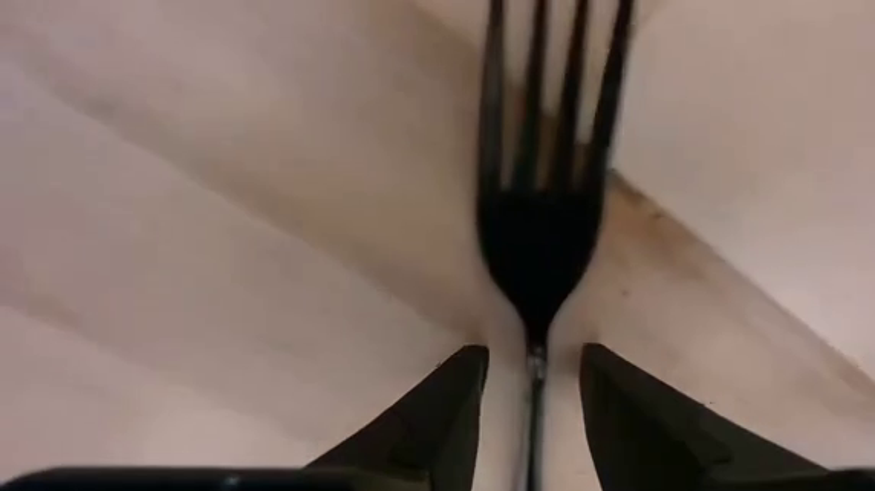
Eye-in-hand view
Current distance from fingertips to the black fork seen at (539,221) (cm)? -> 3.5
